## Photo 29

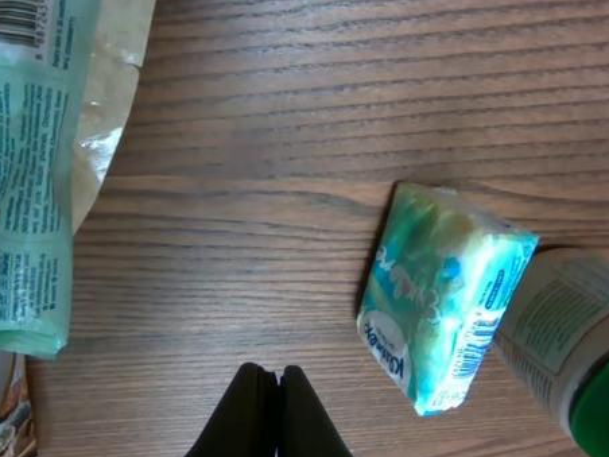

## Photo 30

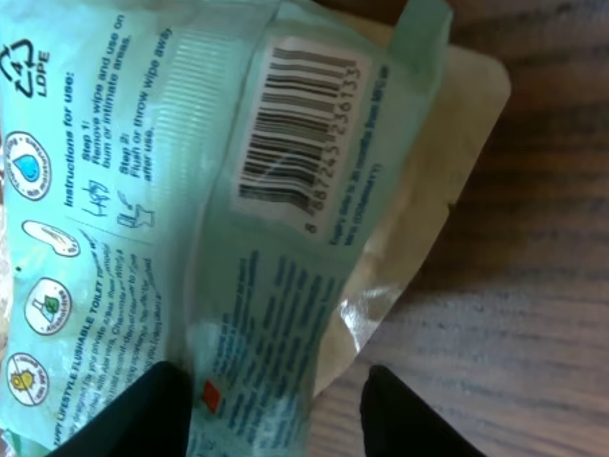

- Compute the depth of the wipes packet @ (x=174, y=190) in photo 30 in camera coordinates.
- Judging by eye, the wipes packet @ (x=174, y=190) in photo 30 is 7.3 cm from the camera.
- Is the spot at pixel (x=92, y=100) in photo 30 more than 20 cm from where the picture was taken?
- No
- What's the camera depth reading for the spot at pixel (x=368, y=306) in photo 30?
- The camera is separated from the spot at pixel (x=368, y=306) in photo 30 by 10.6 cm.
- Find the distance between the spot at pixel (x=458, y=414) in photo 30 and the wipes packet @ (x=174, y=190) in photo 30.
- Taking depth into account, the spot at pixel (x=458, y=414) in photo 30 and the wipes packet @ (x=174, y=190) in photo 30 are 9.1 cm apart.
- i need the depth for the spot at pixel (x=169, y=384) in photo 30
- From where the picture was taken, the spot at pixel (x=169, y=384) in photo 30 is about 8.2 cm away.
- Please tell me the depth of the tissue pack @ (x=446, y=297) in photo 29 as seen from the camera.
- Along the camera's viewing axis, the tissue pack @ (x=446, y=297) in photo 29 is 15.2 cm out.
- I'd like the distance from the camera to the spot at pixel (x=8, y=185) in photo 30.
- The range from the camera to the spot at pixel (x=8, y=185) in photo 30 is 8.0 cm.
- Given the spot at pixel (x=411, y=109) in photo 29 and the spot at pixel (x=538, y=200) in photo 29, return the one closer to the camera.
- The nearer to the camera, of the spot at pixel (x=411, y=109) in photo 29 and the spot at pixel (x=538, y=200) in photo 29, is the spot at pixel (x=411, y=109) in photo 29.
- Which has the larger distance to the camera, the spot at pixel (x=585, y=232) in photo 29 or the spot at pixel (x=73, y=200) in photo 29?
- Of the spot at pixel (x=585, y=232) in photo 29 and the spot at pixel (x=73, y=200) in photo 29, the one farther from the camera is the spot at pixel (x=585, y=232) in photo 29.
